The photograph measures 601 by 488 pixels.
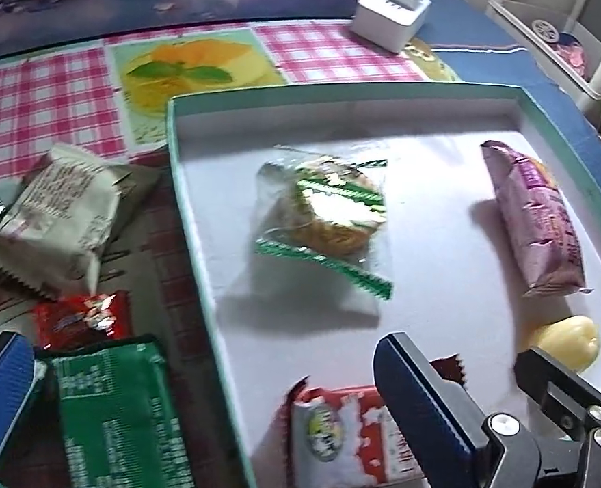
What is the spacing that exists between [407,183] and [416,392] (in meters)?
0.173

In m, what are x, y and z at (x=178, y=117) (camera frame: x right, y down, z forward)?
(-0.064, -0.068, 0.212)

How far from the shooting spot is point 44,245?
15.8cm

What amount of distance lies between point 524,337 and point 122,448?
0.207 metres

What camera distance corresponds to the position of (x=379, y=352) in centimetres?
11.6

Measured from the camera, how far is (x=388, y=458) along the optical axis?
0.139m

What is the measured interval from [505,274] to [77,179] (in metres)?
0.242

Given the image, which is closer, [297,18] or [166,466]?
[166,466]

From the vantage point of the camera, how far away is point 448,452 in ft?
0.254

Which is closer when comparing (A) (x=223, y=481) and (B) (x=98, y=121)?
(A) (x=223, y=481)

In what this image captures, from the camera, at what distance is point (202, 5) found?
295mm

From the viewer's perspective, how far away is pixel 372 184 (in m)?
0.212

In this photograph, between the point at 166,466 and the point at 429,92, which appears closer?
the point at 166,466

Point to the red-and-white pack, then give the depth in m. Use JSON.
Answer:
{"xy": [346, 439], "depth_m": 0.139}

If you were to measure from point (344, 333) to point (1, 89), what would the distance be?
0.273 metres

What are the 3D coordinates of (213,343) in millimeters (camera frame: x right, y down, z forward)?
(-30, 35, 143)

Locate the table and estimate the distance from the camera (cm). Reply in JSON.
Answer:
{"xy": [11, 104], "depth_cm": 21.9}

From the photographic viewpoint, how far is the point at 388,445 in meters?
0.142

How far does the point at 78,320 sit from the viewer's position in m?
0.150
